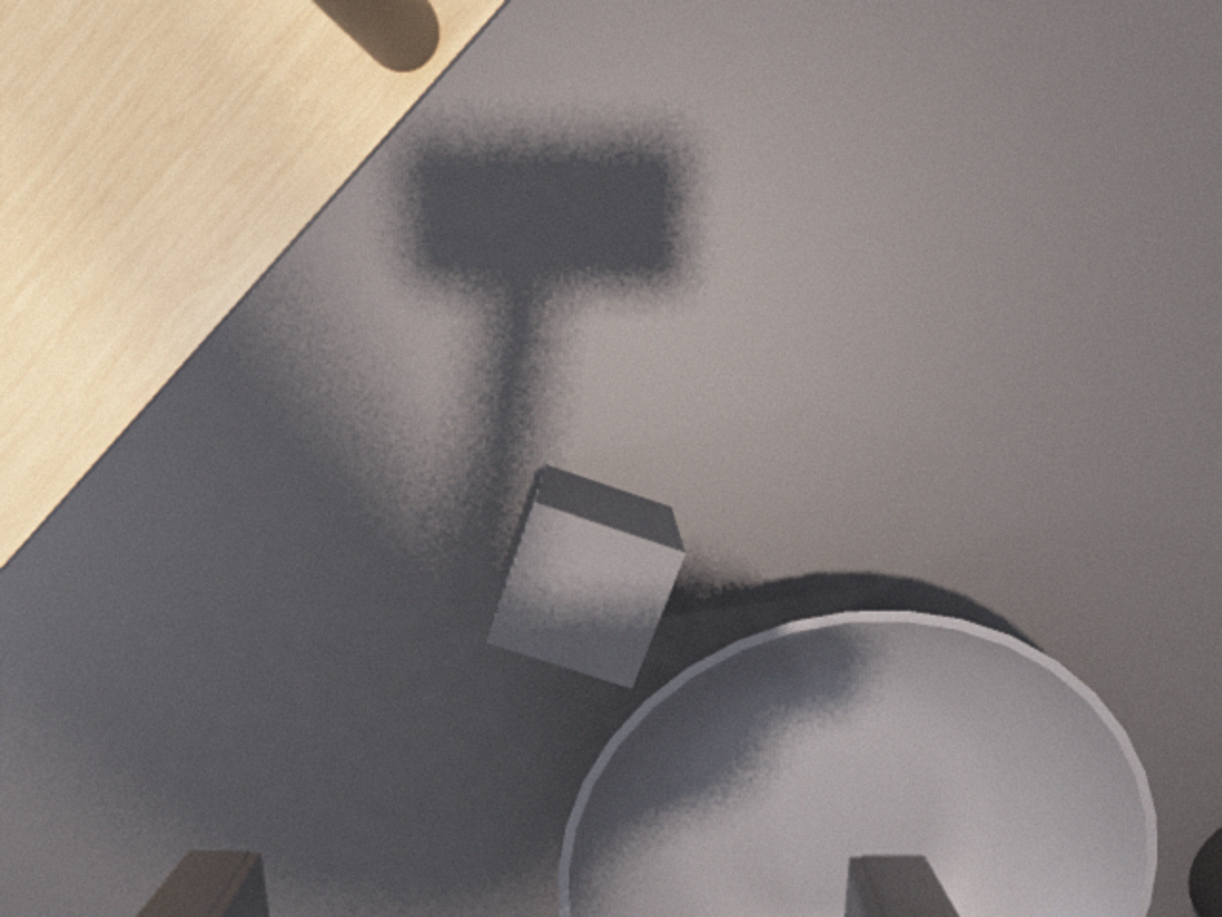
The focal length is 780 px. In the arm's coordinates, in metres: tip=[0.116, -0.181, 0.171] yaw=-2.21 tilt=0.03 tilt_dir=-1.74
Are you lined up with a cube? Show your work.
Cube: at (589, 577)
Going straight down, the gripper lands at: (576, 621)
Gap right in the picture: about 0.004 m
Gap up in the picture: about 0.012 m
Picture right, in the arm's axes = (cos(yaw), sin(yaw)) = (cos(-2.21), sin(-2.21)) = (-0.597, -0.803)
Picture up, in the arm's axes = (-sin(yaw), cos(yaw)) = (0.803, -0.597)
Move = gap right * picture right + gap up * picture up = 0.004 * (-0.597, -0.803) + 0.012 * (0.803, -0.597) = (0.007, -0.010) m
Goal = tip + move = (0.116, -0.181) + (0.007, -0.010) = (0.123, -0.191) m
Distance to move = sqrt(0.007^2 + (-0.010)^2) = 0.012 m
Lined up (within 0.02 m)? 0.012 < 0.02, so yes
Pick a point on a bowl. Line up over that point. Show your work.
Bowl: at (863, 776)
Going straight down, the gripper lands at: (576, 621)
Gap right in the picture: about 0.094 m
Gap up in the picture: about -0.075 m
Picture right, in the arm's axes = (cos(yaw), sin(yaw)) = (cos(-2.21), sin(-2.21)) = (-0.597, -0.803)
Picture up, in the arm's axes = (-sin(yaw), cos(yaw)) = (0.803, -0.597)
Move = gap right * picture right + gap up * picture up = 0.094 * (-0.597, -0.803) + (-0.075) * (0.803, -0.597) = (-0.116, -0.031) m
Goal = tip + move = (0.116, -0.181) + (-0.116, -0.031) = (0.000, -0.212) m
Distance to move = sqrt((-0.116)^2 + (-0.031)^2) = 0.120 m
Lined up before moving (within 0.02 m)? 0.120 >= 0.02, so no
